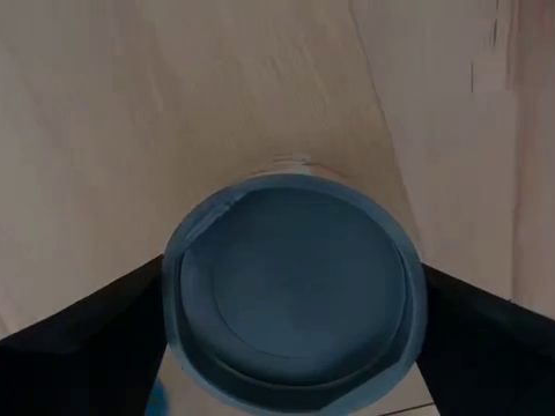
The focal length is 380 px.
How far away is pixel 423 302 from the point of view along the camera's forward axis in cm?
8.8

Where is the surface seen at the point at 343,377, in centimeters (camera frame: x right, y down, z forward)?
(1.7, 4.5, 9.9)

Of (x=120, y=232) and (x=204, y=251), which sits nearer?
(x=204, y=251)

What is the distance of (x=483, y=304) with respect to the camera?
7.7 cm

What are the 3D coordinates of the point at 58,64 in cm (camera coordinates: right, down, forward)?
(-8.8, -5.8, 14.5)

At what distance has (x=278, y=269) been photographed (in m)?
0.10

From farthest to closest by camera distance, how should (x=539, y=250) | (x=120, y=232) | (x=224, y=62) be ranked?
(x=539, y=250)
(x=120, y=232)
(x=224, y=62)

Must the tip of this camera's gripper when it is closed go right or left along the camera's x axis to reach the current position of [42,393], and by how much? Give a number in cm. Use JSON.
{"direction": "left", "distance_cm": 3.5}

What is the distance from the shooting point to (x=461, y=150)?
19.7cm

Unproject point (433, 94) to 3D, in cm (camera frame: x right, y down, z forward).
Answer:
(7.6, -5.6, 18.8)

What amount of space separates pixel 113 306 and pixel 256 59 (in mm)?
109

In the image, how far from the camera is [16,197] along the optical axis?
0.16 metres

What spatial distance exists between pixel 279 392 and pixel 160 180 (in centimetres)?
9.9

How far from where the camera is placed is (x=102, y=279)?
17.4 centimetres

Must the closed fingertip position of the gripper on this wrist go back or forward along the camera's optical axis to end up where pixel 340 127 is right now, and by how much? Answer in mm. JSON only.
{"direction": "forward", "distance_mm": 42}

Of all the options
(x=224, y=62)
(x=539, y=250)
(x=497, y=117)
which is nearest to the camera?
(x=224, y=62)

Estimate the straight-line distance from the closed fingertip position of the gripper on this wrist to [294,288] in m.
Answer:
0.01

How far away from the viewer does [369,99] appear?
0.15 metres

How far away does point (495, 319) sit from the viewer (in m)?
0.07

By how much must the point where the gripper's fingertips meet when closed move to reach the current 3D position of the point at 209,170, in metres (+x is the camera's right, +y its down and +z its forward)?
(-0.033, -0.036, 0.047)

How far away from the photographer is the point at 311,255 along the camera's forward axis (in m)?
0.10

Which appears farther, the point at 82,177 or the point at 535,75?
the point at 535,75

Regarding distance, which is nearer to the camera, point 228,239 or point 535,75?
point 228,239

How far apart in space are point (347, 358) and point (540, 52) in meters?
0.18

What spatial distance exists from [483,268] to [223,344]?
0.18 m

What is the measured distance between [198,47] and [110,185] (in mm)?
69
